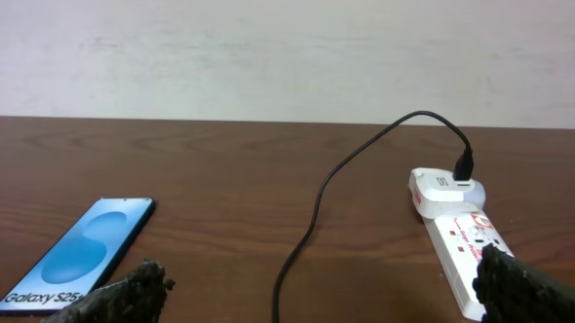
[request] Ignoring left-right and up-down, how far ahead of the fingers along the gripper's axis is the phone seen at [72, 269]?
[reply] roughly 15 cm
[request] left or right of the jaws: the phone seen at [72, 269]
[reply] left
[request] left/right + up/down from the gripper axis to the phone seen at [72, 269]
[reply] 22 cm to the left, then 14 cm down
